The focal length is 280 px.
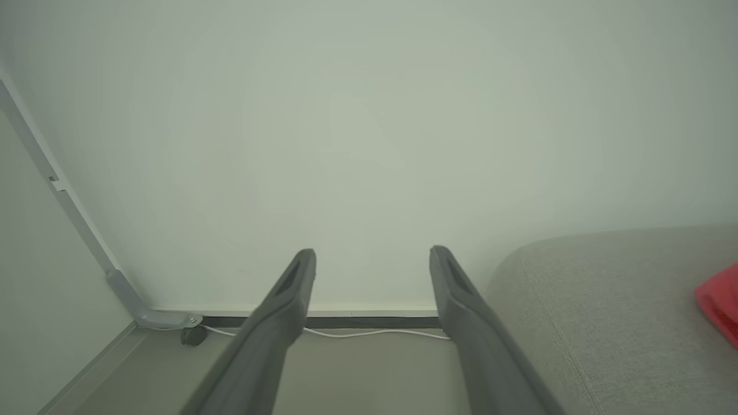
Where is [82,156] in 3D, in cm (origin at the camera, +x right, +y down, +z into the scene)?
(-65.3, -16.8, 62.4)

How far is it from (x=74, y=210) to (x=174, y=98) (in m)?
0.43

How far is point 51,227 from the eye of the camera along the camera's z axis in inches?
24.62

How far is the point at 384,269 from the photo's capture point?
0.68 m

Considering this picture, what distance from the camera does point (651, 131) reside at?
0.45m

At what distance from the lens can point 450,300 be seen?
85mm

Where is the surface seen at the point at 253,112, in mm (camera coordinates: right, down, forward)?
(-214, -221, 529)

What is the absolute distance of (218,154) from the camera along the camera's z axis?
58.3 centimetres

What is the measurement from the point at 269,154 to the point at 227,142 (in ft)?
0.29

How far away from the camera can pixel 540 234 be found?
57.8 centimetres

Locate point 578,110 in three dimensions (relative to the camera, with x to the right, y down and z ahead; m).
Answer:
(0.345, -0.197, 0.456)

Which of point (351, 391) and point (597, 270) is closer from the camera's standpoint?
point (597, 270)

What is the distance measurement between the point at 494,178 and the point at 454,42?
9.47 inches

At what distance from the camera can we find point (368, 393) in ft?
2.00

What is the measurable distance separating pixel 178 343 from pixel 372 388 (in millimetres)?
597

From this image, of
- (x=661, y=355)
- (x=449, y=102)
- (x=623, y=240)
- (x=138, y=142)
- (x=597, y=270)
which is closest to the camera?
(x=661, y=355)

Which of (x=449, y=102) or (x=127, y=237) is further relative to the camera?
(x=127, y=237)

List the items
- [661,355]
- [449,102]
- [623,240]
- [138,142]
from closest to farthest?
[661,355], [623,240], [449,102], [138,142]

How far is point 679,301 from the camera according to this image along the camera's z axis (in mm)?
261

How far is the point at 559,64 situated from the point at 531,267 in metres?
0.32

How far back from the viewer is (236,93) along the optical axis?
1.691 ft

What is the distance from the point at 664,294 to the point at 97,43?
92.1 cm
